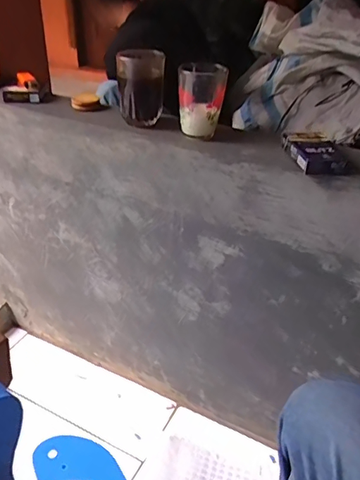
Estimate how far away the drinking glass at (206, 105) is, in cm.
66.9
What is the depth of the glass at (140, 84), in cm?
69.8
